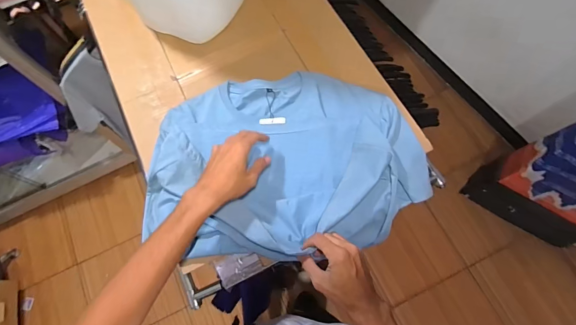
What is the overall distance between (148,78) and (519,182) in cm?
137.4

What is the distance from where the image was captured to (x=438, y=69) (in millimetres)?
1735

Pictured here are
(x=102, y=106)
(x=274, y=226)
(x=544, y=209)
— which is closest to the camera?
(x=274, y=226)

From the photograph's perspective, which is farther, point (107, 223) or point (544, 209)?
point (107, 223)

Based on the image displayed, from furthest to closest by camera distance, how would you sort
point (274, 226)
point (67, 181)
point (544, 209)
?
point (67, 181)
point (544, 209)
point (274, 226)

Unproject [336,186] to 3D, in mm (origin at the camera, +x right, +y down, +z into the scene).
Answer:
(87, 43, 597)

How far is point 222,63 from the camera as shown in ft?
2.373

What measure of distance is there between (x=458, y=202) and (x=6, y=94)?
1.818m

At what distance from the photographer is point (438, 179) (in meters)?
0.749

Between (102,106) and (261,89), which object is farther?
(102,106)

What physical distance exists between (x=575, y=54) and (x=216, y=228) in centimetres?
147.0

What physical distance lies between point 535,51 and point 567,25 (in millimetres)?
141

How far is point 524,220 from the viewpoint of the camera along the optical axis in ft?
4.803

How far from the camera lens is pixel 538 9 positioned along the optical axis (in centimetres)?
130.6

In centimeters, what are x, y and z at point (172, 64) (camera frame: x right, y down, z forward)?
(-24.8, -21.1, 72.3)

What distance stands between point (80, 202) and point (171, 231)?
149.9 centimetres

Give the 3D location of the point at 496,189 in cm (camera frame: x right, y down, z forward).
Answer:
(89.9, 11.4, 143.8)

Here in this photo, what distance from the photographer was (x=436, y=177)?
2.456ft

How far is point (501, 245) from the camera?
1510 millimetres

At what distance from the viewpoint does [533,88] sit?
4.677ft

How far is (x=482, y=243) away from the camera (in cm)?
152.9

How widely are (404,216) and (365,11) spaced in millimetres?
1125

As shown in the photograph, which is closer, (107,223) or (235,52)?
(235,52)
